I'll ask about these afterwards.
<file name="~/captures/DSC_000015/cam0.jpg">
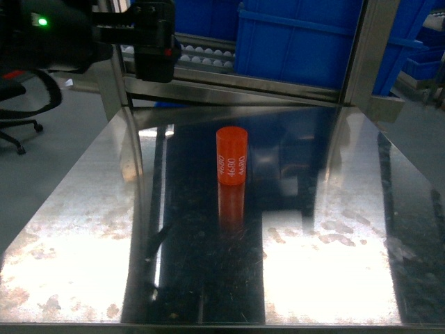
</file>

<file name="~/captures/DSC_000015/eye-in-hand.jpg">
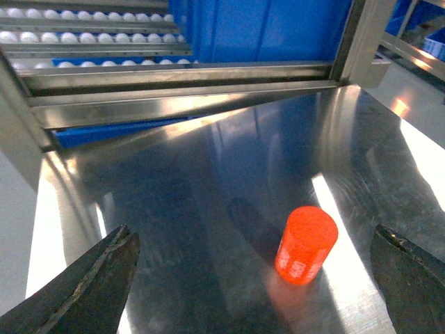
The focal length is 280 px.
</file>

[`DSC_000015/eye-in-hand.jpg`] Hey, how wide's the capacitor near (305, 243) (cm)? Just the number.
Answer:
4.4
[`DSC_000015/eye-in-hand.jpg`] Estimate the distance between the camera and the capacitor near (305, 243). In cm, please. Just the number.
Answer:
24.6
